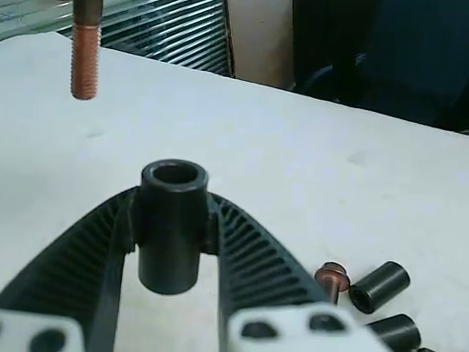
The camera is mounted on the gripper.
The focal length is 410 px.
Width across the black sleeve, please. Give it in metres. No need to be exact.

about 0.02 m

how long the black sleeve in real life
Give it in metres. No need to be exact.

about 0.04 m

I want to know how far the black sleeve is from the camera. Give it in metres. No need to be exact.

about 0.12 m

